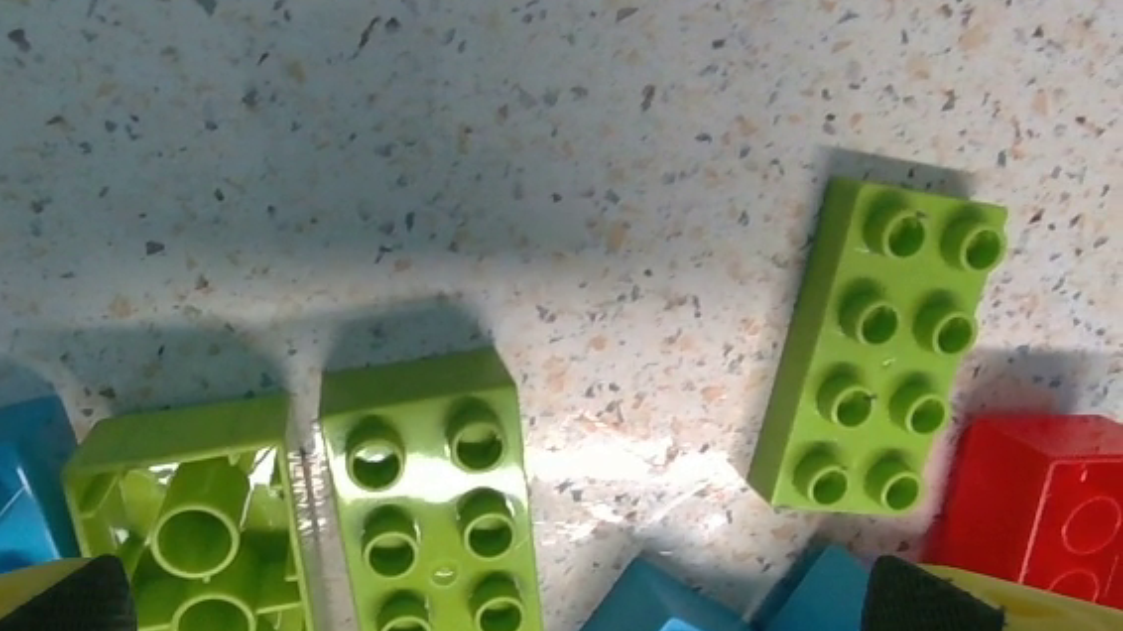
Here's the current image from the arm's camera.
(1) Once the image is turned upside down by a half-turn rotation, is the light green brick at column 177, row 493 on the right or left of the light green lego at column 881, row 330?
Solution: Right.
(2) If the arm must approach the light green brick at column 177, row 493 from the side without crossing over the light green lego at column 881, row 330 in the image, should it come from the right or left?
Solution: Left.
